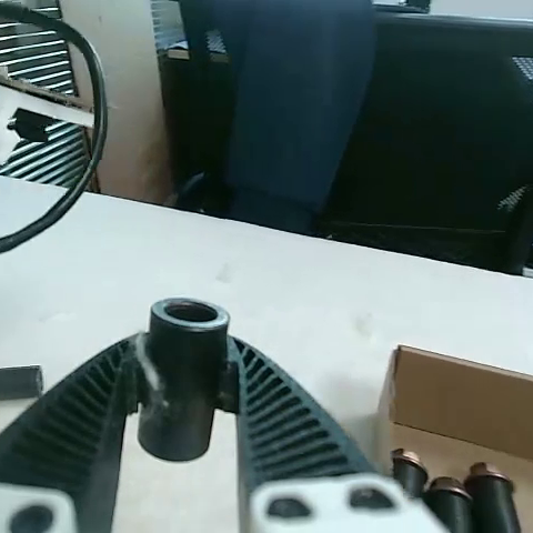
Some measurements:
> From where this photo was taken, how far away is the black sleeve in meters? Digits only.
0.12
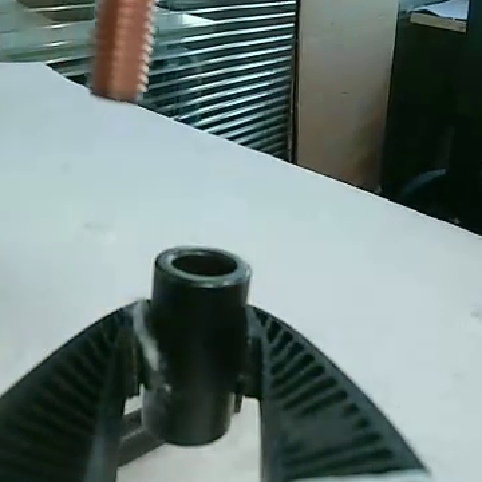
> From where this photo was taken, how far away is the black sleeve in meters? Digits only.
0.12
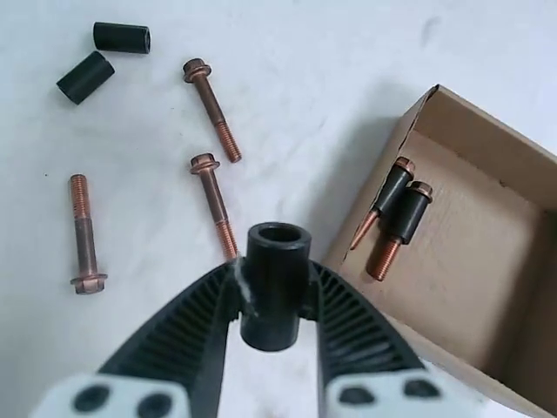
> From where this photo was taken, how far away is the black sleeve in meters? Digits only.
0.12
